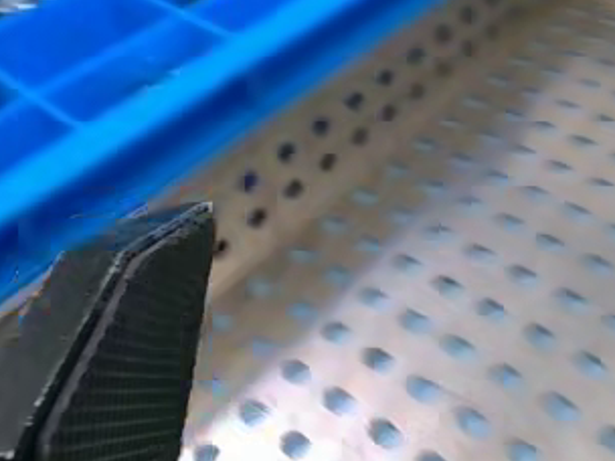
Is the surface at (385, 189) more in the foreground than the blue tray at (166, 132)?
no
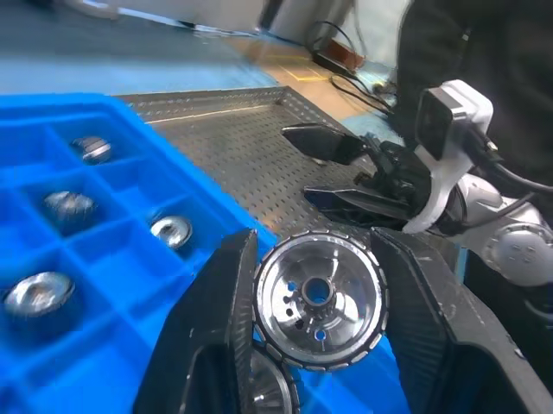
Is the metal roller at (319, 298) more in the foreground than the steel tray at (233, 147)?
yes
